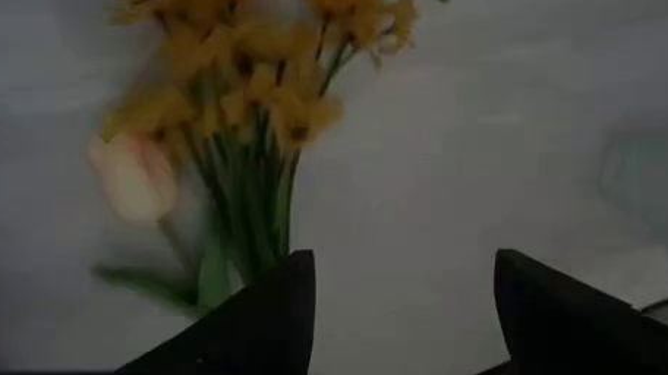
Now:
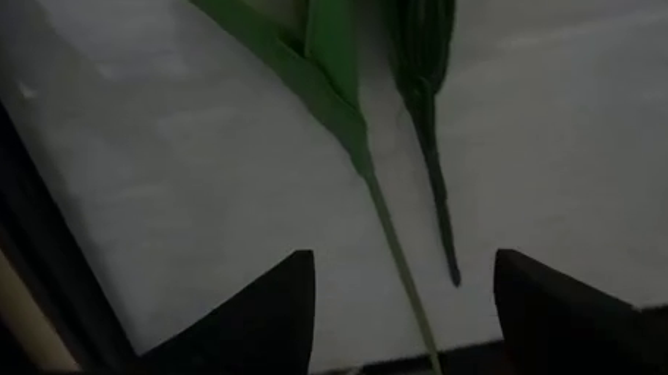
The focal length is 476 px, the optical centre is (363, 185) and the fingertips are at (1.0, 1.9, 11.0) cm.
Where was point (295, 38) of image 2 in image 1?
[188, 293]
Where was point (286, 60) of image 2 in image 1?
[183, 307]
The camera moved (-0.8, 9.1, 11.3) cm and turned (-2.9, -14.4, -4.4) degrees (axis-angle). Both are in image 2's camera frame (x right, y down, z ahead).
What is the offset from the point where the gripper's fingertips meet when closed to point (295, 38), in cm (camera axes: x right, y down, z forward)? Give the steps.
In image 1: (188, 293)
Lens distortion: small
With the camera's turn undone = (188, 293) rotated by (2.9, 14.4, 4.4) degrees = (309, 254)
Disparity in y = 254 - 38 = 216 px
Pixels from centre = 254 - 185 = 69 px
Depth = (focal length · move down - pixels from centre · move ahead) / disparity = (476 · 9.1 - 69 · 11.3) / 216 = (4331.6 - 779.7) / 216 = 3551.9 / 216 = 16.4 cm
Right of the camera = (x - centre x) · depth / focal length = (295 - 363) · 16.4 / 476 = -2.3 cm
Down from the camera = (y - centre y) · depth / focal length = (38 - 185) · 16.4 / 476 = -5.1 cm
Offset = (right, down, depth) - fingertips = (-2.3, -5.1, 16.4) - (1.0, 1.9, 11.0) = (-3.3, -7.0, 5.4) cm
Between the fingers? no
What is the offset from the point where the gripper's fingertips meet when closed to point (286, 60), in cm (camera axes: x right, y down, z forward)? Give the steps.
In image 1: (183, 307)
Lens distortion: small
With the camera's turn undone = (183, 307) rotated by (2.9, 14.4, 4.4) degrees = (304, 266)
Disparity in y = 266 - 60 = 206 px
Pixels from centre = 266 - 185 = 81 px
Depth = (focal length · move down - pixels from centre · move ahead) / disparity = (476 · 9.1 - 81 · 11.3) / 206 = (4331.6 - 915.3) / 206 = 3416.3 / 206 = 16.6 cm
Right of the camera = (x - centre x) · depth / focal length = (286 - 363) · 16.6 / 476 = -2.7 cm
Down from the camera = (y - centre y) · depth / focal length = (60 - 185) · 16.6 / 476 = -4.4 cm
Offset = (right, down, depth) - fingertips = (-2.7, -4.4, 16.6) - (1.0, 1.9, 11.0) = (-3.7, -6.3, 5.6) cm
Between the fingers? no
